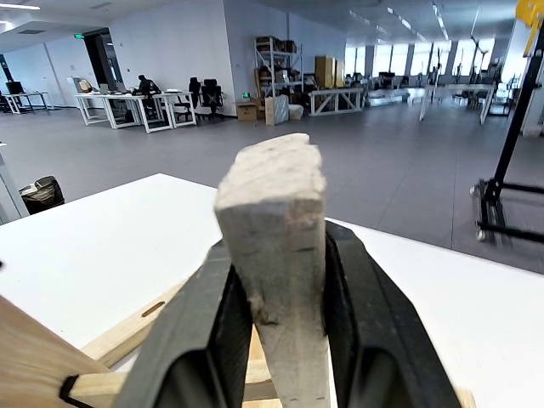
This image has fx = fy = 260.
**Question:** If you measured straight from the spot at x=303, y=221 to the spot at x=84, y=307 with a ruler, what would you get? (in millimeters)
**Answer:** I'd say 440 millimeters.

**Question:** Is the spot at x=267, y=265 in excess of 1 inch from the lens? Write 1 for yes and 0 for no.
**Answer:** 1

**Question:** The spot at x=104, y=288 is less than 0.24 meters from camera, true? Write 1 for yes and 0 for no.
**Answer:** 0

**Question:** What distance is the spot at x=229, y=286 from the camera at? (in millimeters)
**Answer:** That's 62 millimeters.

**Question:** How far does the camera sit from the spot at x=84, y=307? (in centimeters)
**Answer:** Close to 36.9 centimeters.

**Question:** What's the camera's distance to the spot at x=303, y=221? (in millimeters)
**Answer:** Maybe 59 millimeters.

